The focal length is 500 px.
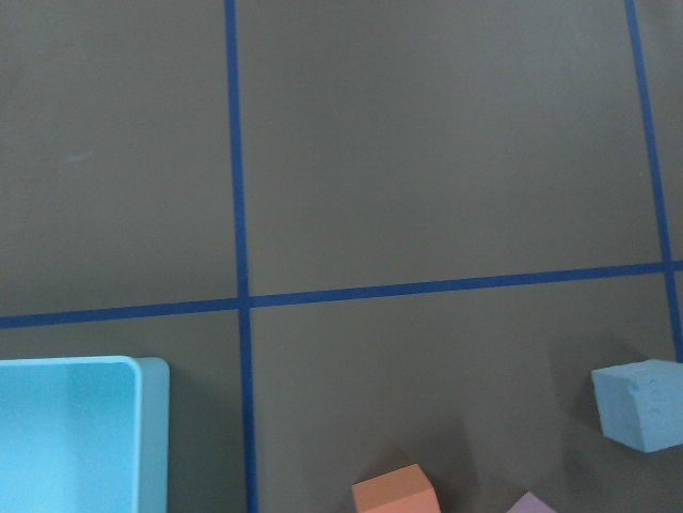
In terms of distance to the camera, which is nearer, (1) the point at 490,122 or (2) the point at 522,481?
(2) the point at 522,481

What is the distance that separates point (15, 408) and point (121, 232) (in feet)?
0.56

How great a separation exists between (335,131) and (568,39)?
0.26 m

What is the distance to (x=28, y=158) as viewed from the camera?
17.53 inches

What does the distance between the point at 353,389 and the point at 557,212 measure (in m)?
0.26

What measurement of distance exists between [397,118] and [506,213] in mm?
137

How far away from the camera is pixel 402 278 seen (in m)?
0.46

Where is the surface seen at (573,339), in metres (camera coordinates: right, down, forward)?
(0.216, 0.075, 0.460)

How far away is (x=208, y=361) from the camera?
43.5 cm

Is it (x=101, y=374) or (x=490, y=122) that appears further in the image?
(x=490, y=122)

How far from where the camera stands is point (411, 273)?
18.00 inches

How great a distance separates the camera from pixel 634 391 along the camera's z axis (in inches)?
15.99

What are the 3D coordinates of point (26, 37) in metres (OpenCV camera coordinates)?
(-0.294, -0.205, 0.458)

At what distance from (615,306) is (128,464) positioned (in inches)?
18.06

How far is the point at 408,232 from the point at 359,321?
94 mm

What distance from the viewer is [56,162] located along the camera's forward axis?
0.45m

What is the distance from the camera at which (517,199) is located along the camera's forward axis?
18.58 inches

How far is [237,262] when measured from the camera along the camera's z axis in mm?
447

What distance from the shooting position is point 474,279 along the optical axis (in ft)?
1.51

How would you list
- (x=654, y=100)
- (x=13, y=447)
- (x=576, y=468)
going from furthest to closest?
(x=654, y=100), (x=576, y=468), (x=13, y=447)

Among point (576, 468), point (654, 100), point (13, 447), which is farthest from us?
point (654, 100)

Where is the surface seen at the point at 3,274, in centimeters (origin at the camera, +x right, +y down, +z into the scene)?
(-29.6, 1.4, 43.2)
